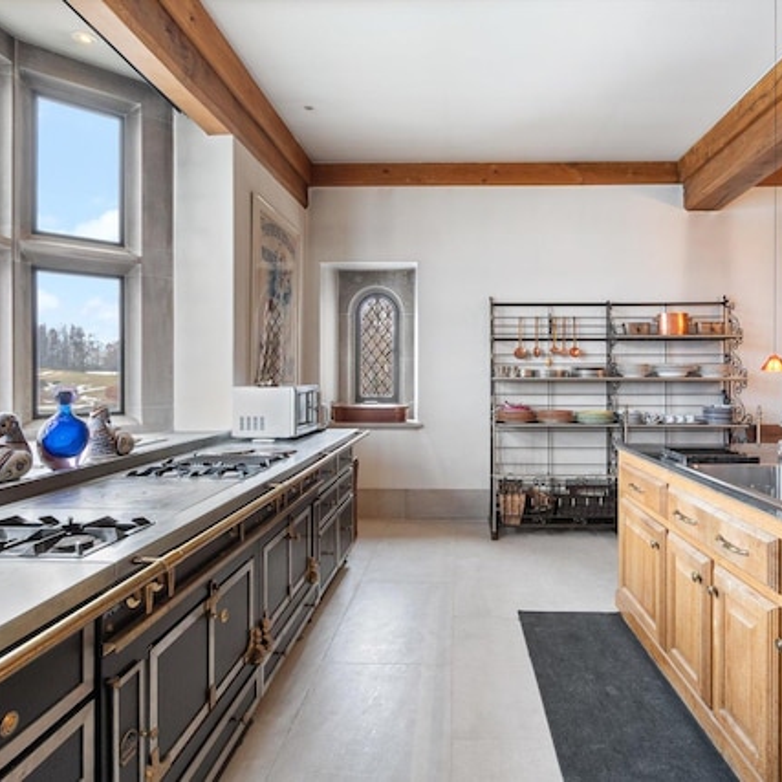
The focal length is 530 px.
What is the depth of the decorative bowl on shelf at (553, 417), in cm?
434.4
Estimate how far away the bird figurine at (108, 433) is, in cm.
217.6
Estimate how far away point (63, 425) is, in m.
1.88
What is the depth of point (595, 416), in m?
4.30
